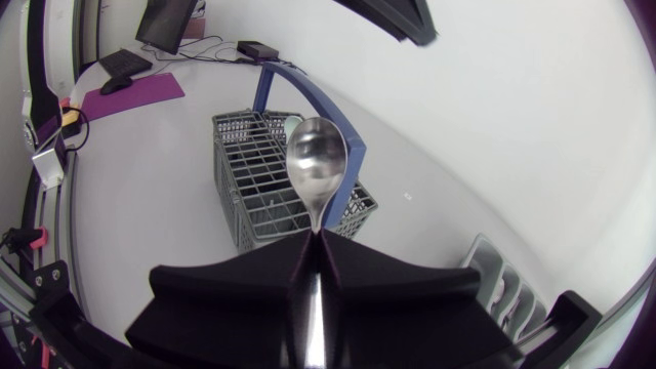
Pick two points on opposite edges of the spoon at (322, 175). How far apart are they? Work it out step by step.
Actual size ≈ 2.4 cm
Opposite edges: (288, 175), (343, 175)
Size in pixels = 343 − 288 = 55 px
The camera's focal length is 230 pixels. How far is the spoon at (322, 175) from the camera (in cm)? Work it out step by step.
Depth = focal length × actual size / size in pixels = 230 × 2.4 / 55 = 10.0 cm
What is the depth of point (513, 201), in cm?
52.6
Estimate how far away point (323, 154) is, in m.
0.097
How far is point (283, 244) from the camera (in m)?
0.074
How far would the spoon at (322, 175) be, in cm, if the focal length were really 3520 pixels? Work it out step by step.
Depth = focal length × actual size / size in pixels = 3520 × 2.4 / 55 = 153.6 cm
